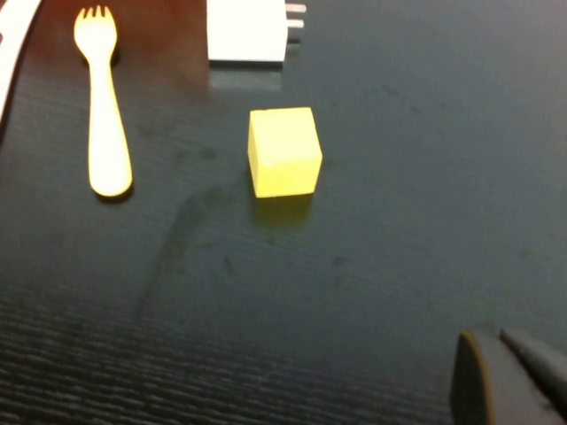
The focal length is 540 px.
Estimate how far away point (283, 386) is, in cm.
26.5
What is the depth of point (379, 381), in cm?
27.2
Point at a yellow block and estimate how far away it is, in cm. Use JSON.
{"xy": [283, 150], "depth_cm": 29.3}
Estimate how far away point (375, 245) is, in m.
0.311
